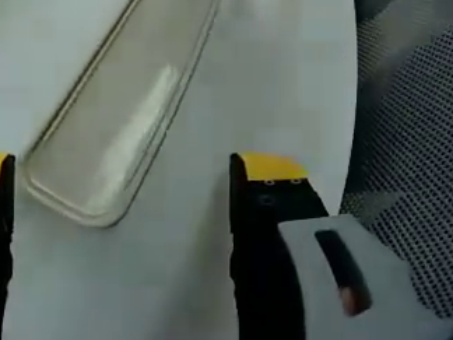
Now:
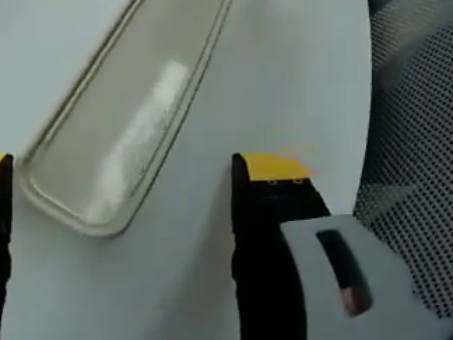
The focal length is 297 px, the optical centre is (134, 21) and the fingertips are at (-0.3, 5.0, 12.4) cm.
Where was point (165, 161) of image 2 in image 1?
[156, 157]
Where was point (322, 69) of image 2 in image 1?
[307, 75]
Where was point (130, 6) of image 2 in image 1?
[123, 14]
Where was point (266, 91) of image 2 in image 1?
[252, 95]
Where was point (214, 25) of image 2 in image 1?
[202, 32]
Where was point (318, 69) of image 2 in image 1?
[303, 74]
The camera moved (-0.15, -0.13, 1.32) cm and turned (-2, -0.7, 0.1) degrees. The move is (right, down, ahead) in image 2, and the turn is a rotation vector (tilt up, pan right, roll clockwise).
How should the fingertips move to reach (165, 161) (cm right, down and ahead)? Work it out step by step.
Match in image 1: (156, 157)
Lens distortion: large, but it mostly cancels out here
Corrected for the turn = (156, 157) rotated by (2, 0.7, -0.1) degrees = (160, 145)
Disparity in y = 145 - 161 = -16 px
Pixels from centre = 145 - 21 = 124 px
Depth = (focal length * move down - pixels from centre * move ahead) / disparity = (297 * (-0.13) - 124 * 1.32) / (-16) = (-38.61 - 163.68) / (-16) = -202.29 / (-16) = 12.6 cm
Right of the camera: about 1.5 cm
Down from the camera: about 6.4 cm
Offset = (right, down, depth) - fingertips = (1.5, 6.4, 12.6) - (-0.3, 5.0, 12.4) = (1.8, 1.4, 0.2) cm
Between the fingers? maybe
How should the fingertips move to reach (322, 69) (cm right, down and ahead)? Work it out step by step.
Match in image 1: (307, 75)
Lens distortion: too large to triangulate
Depth: about 15.2 cm
Right of the camera: about 11.4 cm
Down from the camera: about 2.9 cm
Offset = (right, down, depth) - fingertips = (11.4, 2.9, 15.2) - (-0.3, 5.0, 12.4) = (11.7, -2.1, 2.8) cm
Between the fingers? no
